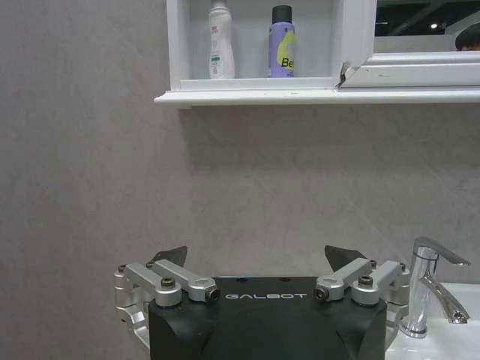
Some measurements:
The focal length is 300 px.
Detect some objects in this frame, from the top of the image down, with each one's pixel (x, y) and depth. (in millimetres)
- purple spray bottle: [282, 37]; 497 mm
- white plastic bottle: [221, 63]; 511 mm
- white wall cabinet: [337, 63]; 481 mm
- silver faucet: [427, 253]; 520 mm

